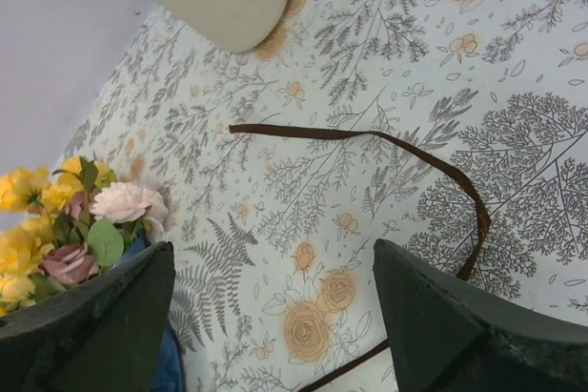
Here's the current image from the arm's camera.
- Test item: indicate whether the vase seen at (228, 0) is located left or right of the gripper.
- left
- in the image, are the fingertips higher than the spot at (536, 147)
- no
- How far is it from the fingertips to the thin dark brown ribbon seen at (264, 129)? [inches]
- approx. 9.5 in
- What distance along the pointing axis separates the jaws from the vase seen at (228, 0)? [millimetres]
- approx. 269 mm
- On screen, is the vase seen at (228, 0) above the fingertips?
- yes
